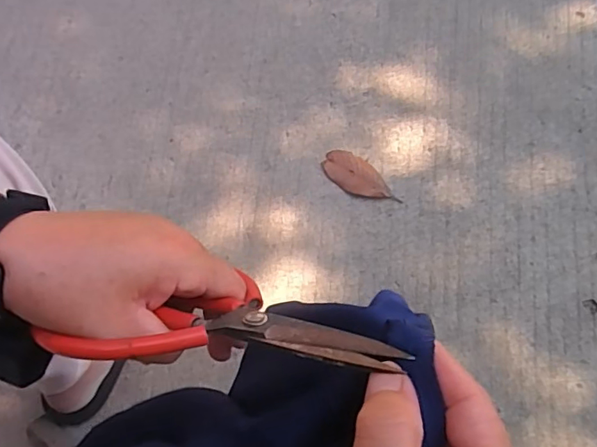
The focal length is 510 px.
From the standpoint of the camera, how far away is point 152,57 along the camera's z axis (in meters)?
0.895

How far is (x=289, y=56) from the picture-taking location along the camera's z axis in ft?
2.893

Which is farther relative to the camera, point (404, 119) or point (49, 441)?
point (404, 119)

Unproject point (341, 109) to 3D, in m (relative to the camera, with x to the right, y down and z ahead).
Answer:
(0.071, -0.187, 0.848)

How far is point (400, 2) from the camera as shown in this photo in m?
0.900

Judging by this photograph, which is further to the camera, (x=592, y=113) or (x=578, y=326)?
(x=592, y=113)

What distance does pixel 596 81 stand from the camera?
0.843 metres

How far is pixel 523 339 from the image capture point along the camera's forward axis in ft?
2.391

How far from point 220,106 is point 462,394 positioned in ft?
2.401

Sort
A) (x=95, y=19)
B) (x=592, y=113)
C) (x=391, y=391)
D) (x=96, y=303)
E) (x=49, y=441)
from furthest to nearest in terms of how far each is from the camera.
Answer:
(x=95, y=19), (x=592, y=113), (x=49, y=441), (x=96, y=303), (x=391, y=391)

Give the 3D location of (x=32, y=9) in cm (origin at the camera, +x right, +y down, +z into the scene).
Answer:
(-46.9, -37.8, 93.8)

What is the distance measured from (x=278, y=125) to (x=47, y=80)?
40.7 cm

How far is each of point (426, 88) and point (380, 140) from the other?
12.2cm

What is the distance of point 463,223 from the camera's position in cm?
78.0

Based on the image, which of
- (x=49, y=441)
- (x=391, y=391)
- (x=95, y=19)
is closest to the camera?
(x=391, y=391)

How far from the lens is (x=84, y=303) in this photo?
0.236 metres

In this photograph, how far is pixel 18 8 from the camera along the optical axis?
942mm

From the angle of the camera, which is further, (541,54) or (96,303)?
(541,54)

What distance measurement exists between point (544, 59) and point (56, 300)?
87.2cm

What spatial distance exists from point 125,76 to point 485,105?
60.1 cm

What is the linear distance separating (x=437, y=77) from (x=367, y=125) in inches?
5.78

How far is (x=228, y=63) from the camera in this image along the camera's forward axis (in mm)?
879

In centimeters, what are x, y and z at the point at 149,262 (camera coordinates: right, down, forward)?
(-7.1, 1.9, 24.7)
